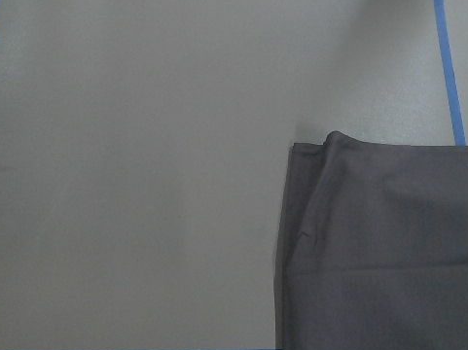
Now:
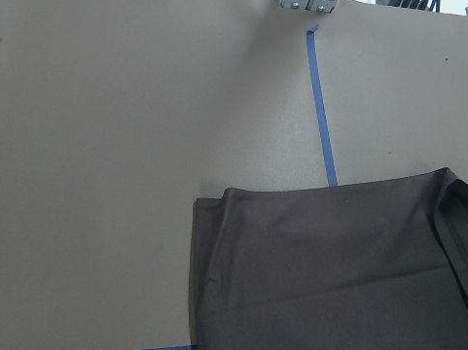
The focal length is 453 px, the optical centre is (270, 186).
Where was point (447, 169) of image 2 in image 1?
out of view
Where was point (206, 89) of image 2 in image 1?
[317, 50]
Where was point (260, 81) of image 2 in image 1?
[379, 41]
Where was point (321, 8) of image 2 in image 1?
out of view
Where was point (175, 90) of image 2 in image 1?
[282, 51]
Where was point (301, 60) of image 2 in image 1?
[427, 17]
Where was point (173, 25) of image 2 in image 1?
out of view
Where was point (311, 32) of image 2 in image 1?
out of view
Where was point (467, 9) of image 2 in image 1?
out of view
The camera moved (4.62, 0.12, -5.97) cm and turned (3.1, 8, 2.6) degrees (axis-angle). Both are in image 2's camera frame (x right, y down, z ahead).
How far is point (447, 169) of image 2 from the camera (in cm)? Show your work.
Match in image 1: out of view, so can't triangulate
Depth ≈ 50.0 cm
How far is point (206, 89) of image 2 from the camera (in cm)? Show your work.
Match in image 1: (317, 50)
Lens distortion: small
With the camera's turn undone = (317, 50) rotated by (-3.1, -8, -2.6) degrees = (248, 76)
Parallax in x = 248 - 206 = 42 px
Pixels from centre = 248 - 270 = -22 px
Depth = (focal length × move right - pixels from centre × move ahead) / parallax = (453 × 4.62 - (-22) × (-5.97)) / 42 = (2092.86 - 131.34) / 42 = 1961.52 / 42 = 46.7 cm
